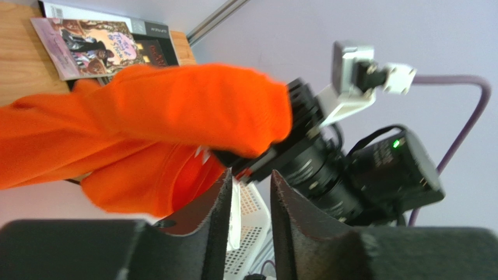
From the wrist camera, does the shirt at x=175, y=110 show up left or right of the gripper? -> Left
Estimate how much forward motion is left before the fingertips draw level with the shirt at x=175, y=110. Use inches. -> About 2.2 inches
